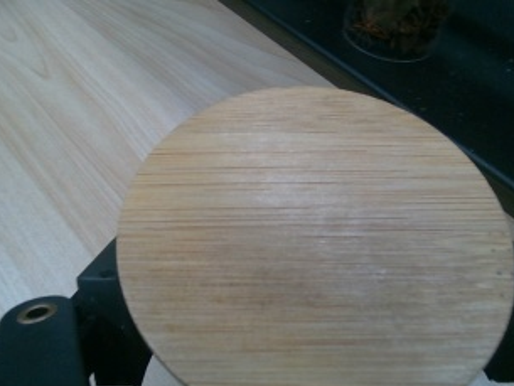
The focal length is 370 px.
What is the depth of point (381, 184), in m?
0.062
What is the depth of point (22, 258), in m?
0.162
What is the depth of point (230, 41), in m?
0.258
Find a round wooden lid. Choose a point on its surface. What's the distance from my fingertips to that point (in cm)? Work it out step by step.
Where the fingertips would meet: at (294, 223), depth ≈ 11.2 cm
Round wooden lid: at (317, 257), depth ≈ 5.5 cm
Forward = object depth − fingertip depth = 5.5 − 11.2 = -5.7 cm
Right of the fingertips ≈ -0.1 cm
Down from the fingertips ≈ 0.2 cm
Total distance = √(forward² + right² + down²) = √((-5.7)² + (-0.1)² + 0.2²) = 5.7 cm
